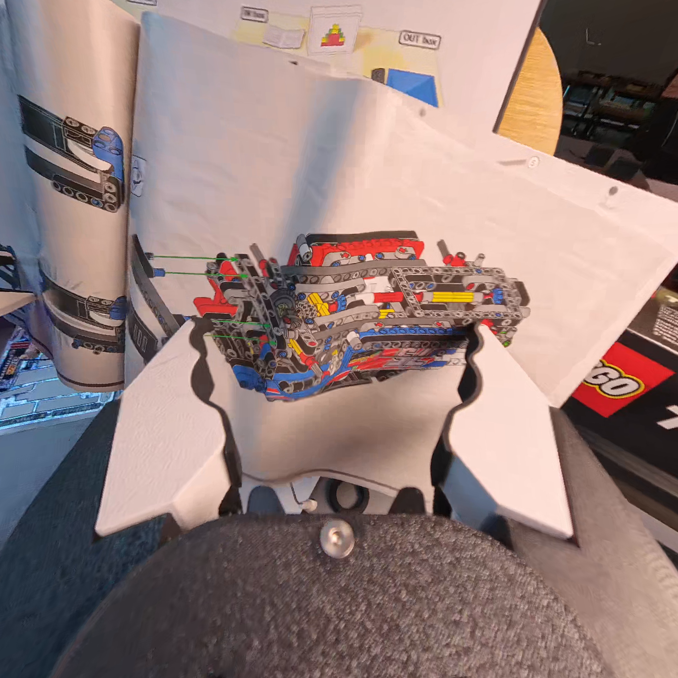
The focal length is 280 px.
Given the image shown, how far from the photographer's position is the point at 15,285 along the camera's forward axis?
0.202 metres

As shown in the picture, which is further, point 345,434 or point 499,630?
point 345,434

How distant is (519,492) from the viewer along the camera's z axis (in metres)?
0.060

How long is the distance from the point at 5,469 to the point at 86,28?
0.406 metres

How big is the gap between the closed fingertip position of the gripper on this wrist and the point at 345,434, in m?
0.070

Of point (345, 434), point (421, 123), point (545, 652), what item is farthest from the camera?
point (345, 434)

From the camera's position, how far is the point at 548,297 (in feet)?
0.415

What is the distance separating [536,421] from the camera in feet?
0.250

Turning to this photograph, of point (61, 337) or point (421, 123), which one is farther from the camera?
point (61, 337)

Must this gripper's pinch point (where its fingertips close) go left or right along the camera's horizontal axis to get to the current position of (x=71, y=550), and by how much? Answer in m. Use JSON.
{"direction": "left", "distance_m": 0.048}

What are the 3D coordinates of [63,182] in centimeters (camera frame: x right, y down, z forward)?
(-13.3, -7.6, 13.8)

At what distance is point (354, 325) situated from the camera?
5.24 inches

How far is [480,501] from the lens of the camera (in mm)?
62

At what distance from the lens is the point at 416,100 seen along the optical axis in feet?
0.354

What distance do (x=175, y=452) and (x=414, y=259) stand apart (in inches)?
4.31

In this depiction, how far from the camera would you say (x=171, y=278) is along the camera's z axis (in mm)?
151

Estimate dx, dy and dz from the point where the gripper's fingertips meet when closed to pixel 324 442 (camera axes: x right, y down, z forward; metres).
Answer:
(-0.009, 0.075, 0.013)

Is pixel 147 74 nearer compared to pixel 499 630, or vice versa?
pixel 499 630

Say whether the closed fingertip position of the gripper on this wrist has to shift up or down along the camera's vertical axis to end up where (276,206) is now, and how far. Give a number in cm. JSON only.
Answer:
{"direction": "up", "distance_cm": 4.5}

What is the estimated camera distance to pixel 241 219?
13.2 centimetres

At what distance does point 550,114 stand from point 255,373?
0.561 ft

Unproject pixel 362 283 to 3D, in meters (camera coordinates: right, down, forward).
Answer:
(0.010, -0.025, 0.126)

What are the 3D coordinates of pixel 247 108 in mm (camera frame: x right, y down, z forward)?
(-38, -96, 118)

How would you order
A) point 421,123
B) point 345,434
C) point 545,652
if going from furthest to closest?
point 345,434
point 421,123
point 545,652

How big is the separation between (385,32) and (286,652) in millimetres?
181

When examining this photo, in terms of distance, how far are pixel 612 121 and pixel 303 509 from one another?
373.3 centimetres

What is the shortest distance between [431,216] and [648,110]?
364.9 centimetres
